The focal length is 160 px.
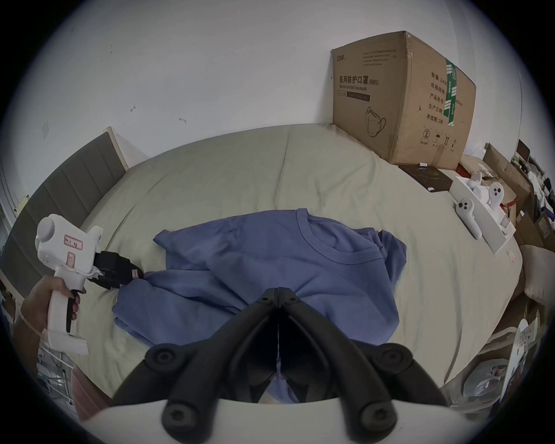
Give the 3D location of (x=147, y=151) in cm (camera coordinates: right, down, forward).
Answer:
(-90.5, -49.0, 83.8)

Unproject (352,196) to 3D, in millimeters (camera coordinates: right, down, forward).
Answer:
(172, -59, 348)

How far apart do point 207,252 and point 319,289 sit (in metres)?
0.191

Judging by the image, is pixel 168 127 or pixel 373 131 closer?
pixel 373 131

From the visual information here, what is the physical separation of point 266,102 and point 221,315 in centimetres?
100.9

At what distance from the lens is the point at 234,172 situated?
0.475 m

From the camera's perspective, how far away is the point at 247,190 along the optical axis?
39.7 centimetres

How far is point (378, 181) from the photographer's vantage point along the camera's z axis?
1.276 feet

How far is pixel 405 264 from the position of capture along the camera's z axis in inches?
8.60

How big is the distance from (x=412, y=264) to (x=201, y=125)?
113.2 centimetres

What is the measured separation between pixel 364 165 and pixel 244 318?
0.533 metres

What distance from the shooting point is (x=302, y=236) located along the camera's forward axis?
0.280 metres

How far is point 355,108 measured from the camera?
0.594 m

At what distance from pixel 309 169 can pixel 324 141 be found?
278 mm

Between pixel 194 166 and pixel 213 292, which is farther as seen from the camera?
pixel 194 166

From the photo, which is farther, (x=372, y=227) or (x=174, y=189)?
(x=174, y=189)

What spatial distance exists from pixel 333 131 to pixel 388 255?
0.740 metres

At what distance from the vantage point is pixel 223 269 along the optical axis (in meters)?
0.231

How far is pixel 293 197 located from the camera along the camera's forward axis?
1.180 feet

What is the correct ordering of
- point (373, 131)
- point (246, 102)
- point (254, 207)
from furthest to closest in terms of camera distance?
point (246, 102)
point (373, 131)
point (254, 207)

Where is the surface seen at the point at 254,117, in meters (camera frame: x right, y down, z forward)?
(-0.134, -0.618, 0.841)

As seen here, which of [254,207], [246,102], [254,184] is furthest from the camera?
[246,102]

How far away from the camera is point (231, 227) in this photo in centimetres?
31.0
